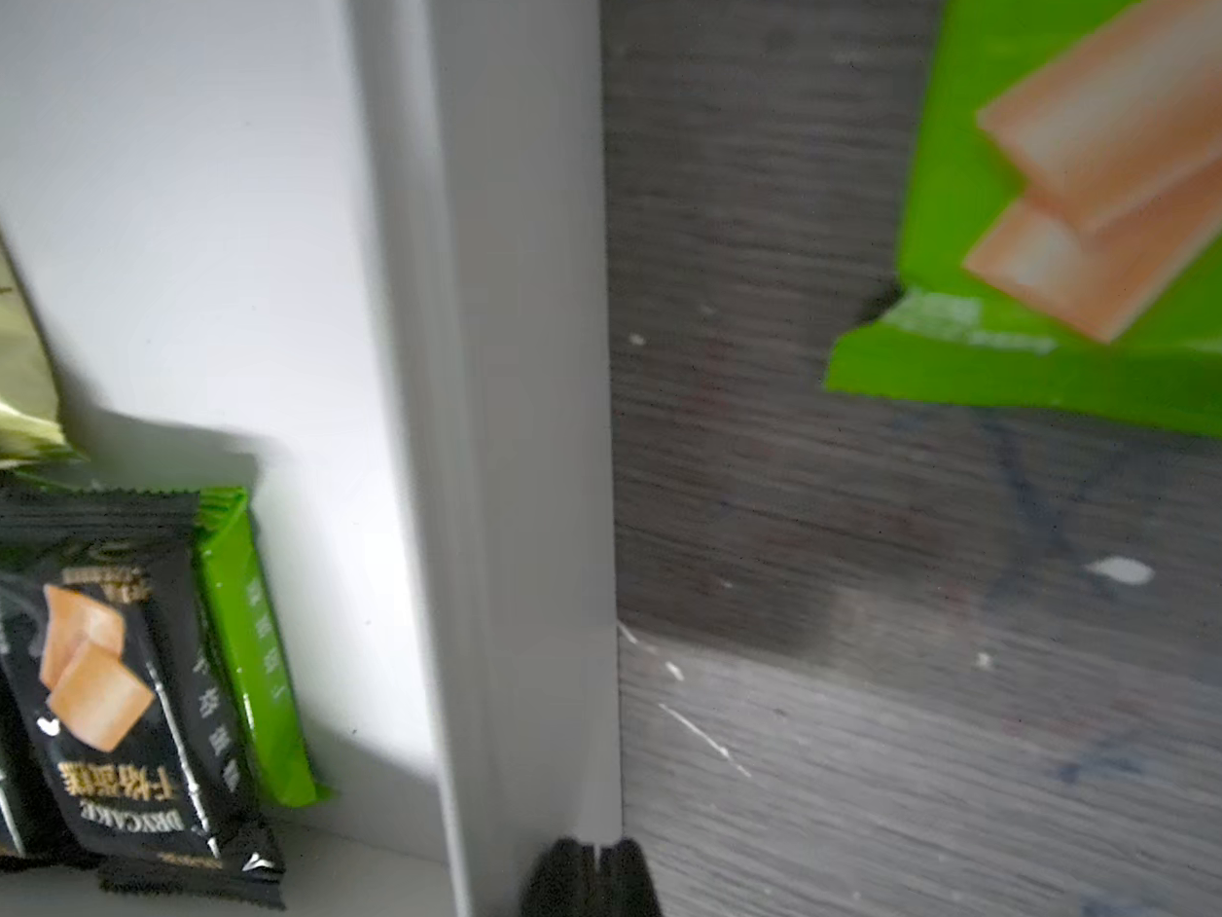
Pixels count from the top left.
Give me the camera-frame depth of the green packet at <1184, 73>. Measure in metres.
0.064 metres
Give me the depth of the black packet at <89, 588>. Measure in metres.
0.126 metres
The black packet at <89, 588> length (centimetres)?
8.7 centimetres
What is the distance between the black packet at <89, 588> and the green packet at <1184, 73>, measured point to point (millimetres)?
178 millimetres
